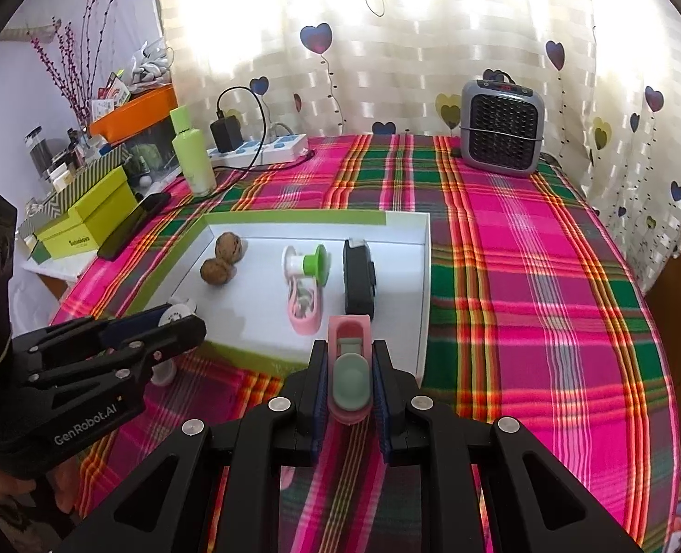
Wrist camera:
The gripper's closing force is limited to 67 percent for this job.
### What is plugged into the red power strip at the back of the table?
The power strip is white and blue rather than red, and a black adapter is plugged into it.

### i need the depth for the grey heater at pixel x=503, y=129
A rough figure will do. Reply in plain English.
I'd say 29 cm.

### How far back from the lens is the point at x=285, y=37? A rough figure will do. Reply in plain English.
40 cm from the camera.

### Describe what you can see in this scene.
A table covered with a bright pink plaid cloth holds a shallow white box with green edges, containing two walnuts and a few small objects. Black gripper jaws in the foreground hold a pink and green item, and another black gripper marked GenRobot.AI is on the left. Behind them are a power strip, a light green bottle, a grey heater and pale curtains decorated with hearts.

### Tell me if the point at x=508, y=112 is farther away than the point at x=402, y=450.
Yes

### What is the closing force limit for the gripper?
67 percent

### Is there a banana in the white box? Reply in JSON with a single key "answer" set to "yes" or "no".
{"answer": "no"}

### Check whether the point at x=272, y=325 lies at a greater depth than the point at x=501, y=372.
Yes

